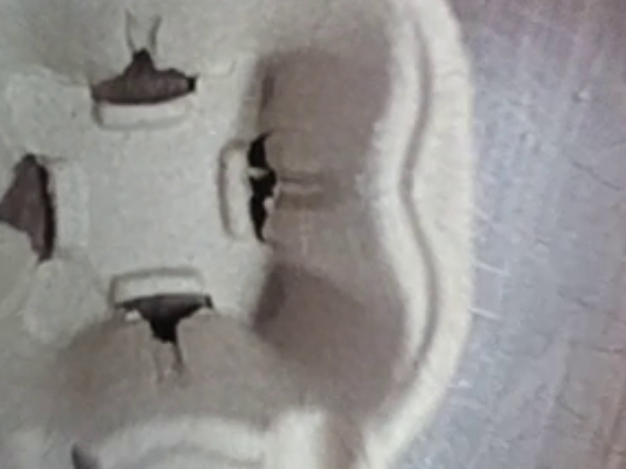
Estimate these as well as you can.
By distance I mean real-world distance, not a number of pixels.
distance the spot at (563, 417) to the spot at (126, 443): 11.6 cm
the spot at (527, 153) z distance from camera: 17.4 cm
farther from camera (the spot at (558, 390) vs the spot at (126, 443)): the spot at (558, 390)
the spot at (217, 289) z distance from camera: 15.7 cm
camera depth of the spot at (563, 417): 18.1 cm
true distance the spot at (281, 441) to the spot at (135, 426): 2.4 cm
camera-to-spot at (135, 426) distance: 11.8 cm
